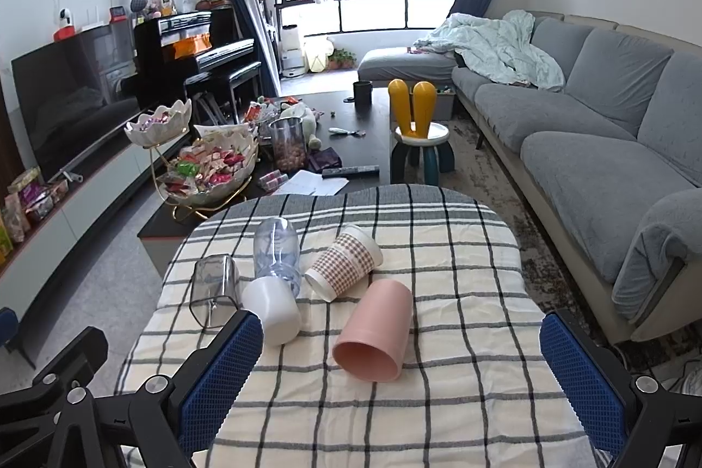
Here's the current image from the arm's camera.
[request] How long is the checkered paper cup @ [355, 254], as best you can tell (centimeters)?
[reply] 10.1
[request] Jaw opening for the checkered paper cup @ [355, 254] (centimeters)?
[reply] 5.8
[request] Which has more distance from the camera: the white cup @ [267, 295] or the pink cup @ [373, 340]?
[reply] white cup
